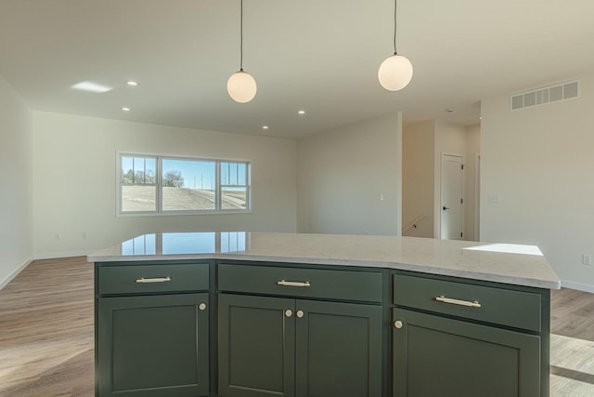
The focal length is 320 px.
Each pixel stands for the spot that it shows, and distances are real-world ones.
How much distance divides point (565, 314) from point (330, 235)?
279 cm

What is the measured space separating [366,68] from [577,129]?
2860mm

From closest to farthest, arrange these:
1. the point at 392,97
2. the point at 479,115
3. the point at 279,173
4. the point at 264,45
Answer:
the point at 264,45, the point at 392,97, the point at 479,115, the point at 279,173

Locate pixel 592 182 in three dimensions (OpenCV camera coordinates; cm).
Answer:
(366, -20, 398)

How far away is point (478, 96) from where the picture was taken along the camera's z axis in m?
4.99

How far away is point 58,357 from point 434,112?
6307 mm

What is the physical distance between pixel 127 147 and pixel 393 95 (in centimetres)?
535

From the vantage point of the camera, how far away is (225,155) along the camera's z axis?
25.8ft

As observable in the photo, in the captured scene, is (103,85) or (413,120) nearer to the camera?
(103,85)

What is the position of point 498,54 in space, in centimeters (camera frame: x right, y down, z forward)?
(220, -156, 349)

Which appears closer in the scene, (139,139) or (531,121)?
(531,121)

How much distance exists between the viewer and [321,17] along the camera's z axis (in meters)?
2.74

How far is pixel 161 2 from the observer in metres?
2.52

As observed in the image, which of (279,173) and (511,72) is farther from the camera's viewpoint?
(279,173)

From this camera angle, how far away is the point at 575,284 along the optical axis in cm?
412

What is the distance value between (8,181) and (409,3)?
5.38 meters

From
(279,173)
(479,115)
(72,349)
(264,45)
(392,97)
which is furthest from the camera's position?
(279,173)

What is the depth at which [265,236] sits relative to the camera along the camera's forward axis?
7.26 ft

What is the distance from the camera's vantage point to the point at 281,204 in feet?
28.7

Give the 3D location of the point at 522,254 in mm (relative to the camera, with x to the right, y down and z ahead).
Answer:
(1111, 274, 1577)

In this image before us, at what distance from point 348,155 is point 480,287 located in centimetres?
597

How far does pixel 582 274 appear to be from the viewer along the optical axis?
4070 mm

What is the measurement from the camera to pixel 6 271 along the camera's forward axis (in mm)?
4312
